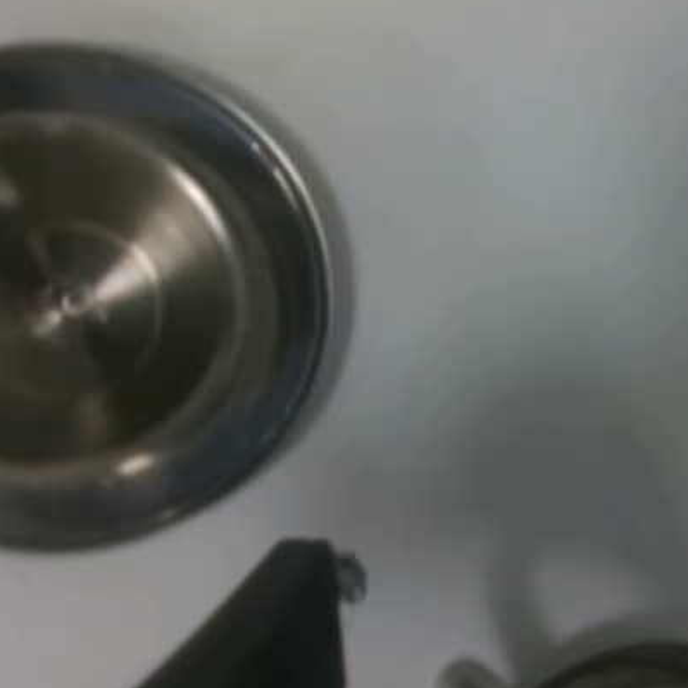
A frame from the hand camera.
Question: left or right to line up w/ the blurred steel curve near (614, 678)? Answer in a sentence.
Answer: Relative to my fingers, the blurred steel curve near (614, 678) is on my right.

Question: Along the gripper's forward direction, how far do the fingertips have left to the blurred steel curve near (614, 678)? Answer in a sentence.
Answer: Measured along the approach axis, the fingertips are short of the blurred steel curve near (614, 678) by 0.081 m.

Question: Measure how far the blurred steel curve near (614, 678) sits above or below the gripper's centerline in the wrist view. Answer in a sentence.
Answer: In the wrist view, the vertical jog that puts the tool tip in line with the blurred steel curve near (614, 678) is 0.088 m down.

